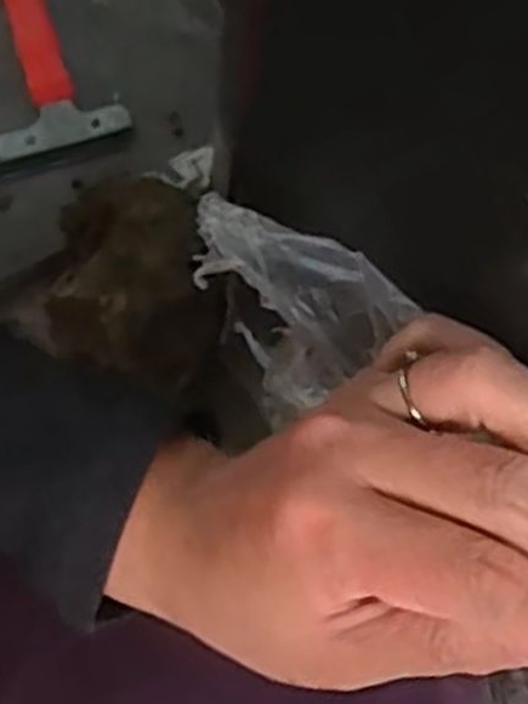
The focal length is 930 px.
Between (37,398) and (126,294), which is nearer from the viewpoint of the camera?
(37,398)

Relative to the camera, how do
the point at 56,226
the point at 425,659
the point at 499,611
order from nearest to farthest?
1. the point at 499,611
2. the point at 425,659
3. the point at 56,226

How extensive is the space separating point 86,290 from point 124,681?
1.065 ft

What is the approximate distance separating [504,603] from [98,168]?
58.8 centimetres

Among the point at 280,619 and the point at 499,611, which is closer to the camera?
the point at 499,611

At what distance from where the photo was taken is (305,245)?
0.34m

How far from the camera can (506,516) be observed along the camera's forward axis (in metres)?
0.21

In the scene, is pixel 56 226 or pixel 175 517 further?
pixel 56 226

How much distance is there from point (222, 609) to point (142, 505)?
4.3 cm

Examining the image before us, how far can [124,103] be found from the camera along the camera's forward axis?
0.75 m

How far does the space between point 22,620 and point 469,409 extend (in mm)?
203

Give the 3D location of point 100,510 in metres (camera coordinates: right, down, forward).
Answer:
(-0.053, 0.050, 0.303)

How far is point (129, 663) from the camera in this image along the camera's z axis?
340mm

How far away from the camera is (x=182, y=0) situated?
83.0 cm

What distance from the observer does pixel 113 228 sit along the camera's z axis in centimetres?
61.4

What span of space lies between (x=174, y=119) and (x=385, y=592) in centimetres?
58.7

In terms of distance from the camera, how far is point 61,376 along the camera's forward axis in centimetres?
34.8

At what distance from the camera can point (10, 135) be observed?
0.73m

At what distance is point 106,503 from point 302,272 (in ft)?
0.35

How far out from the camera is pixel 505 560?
0.703 ft

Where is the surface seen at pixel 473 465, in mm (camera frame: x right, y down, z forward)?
(48, 25, 222)

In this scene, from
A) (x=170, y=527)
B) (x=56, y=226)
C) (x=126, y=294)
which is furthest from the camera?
(x=56, y=226)

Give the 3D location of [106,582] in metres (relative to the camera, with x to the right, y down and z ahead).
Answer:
(-0.052, 0.073, 0.308)
